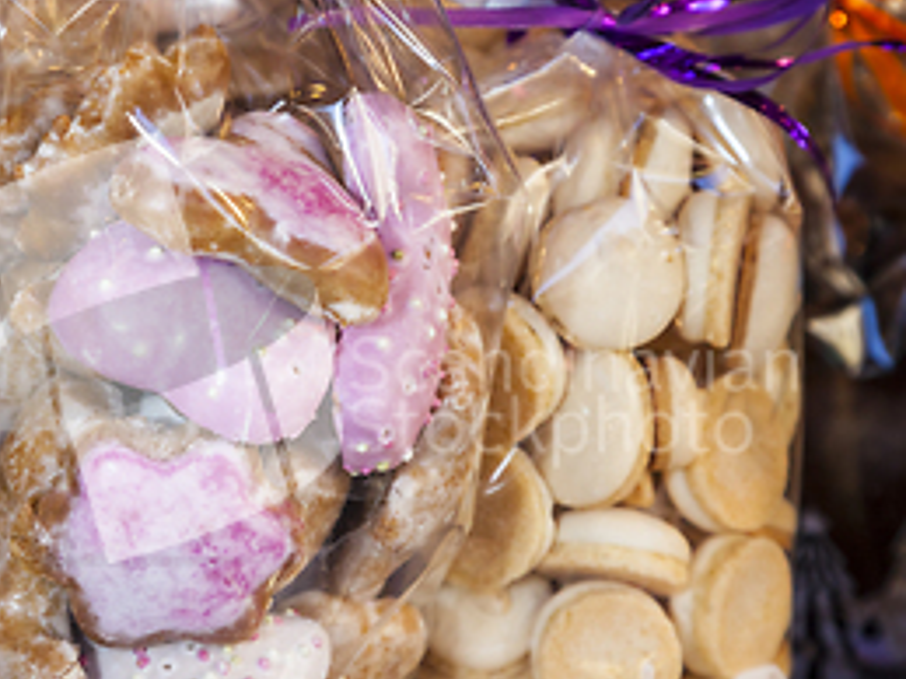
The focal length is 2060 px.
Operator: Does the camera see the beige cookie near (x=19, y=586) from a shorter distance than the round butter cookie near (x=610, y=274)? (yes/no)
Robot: yes
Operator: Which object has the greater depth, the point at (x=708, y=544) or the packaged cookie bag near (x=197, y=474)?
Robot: the point at (x=708, y=544)
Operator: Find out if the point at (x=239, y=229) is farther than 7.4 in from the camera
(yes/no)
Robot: yes
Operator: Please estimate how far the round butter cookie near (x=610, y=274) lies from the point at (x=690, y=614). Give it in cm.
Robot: roughly 7.7 cm
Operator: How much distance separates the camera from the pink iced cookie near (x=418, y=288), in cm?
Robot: roughly 36.9 cm
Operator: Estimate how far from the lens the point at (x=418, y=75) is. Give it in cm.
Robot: roughly 40.2 cm
